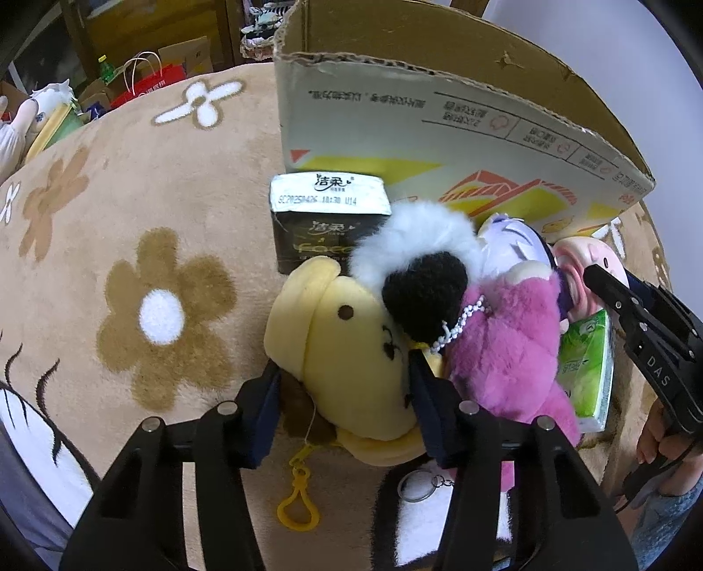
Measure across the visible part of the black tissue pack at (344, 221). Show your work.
True size: about 4.4 cm
Edge pixels: (271, 223), (385, 221)
Size in pixels = sqrt((385 - 271)^2 + (223 - 221)^2) = 114 px
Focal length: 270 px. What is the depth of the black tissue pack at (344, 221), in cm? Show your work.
Depth = focal length * true size / size in pixels = 270 * 4.4 / 114 = 10.4 cm
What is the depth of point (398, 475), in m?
0.12
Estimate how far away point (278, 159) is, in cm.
17.4
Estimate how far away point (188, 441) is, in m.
0.06
